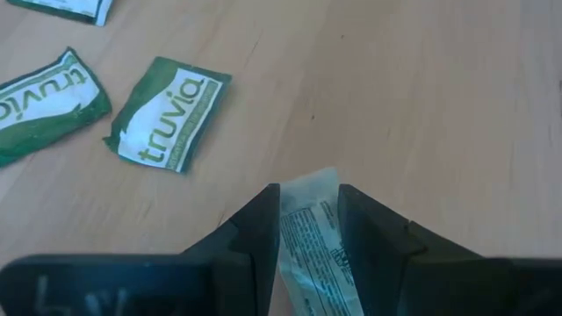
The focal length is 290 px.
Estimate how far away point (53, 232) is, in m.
0.106
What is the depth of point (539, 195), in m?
0.114
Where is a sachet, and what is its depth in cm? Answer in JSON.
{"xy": [309, 230], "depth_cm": 10.4}
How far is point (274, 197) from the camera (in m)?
0.098
